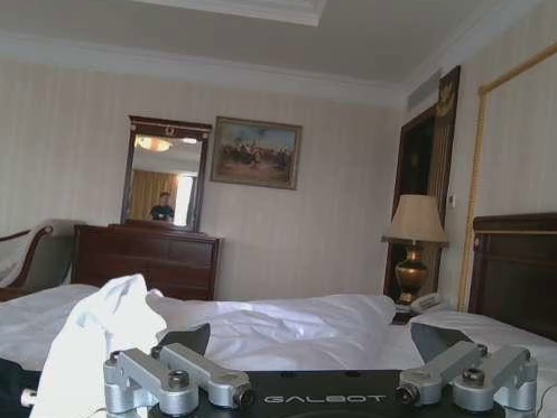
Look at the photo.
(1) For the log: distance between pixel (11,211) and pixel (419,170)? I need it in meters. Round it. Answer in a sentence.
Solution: Between pixel (11,211) and pixel (419,170), the distance is 3.6 m.
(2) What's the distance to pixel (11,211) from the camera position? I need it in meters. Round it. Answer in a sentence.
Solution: From the lens, pixel (11,211) is about 3.9 m away.
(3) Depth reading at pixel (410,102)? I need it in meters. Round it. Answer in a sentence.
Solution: The camera sees pixel (410,102) at a depth of 4.0 m.
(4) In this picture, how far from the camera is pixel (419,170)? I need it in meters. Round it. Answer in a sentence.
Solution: By my estimate, pixel (419,170) is 3.9 m from the camera.
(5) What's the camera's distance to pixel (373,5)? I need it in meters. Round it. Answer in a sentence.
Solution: Pixel (373,5) has a depth from the camera of 2.8 m.
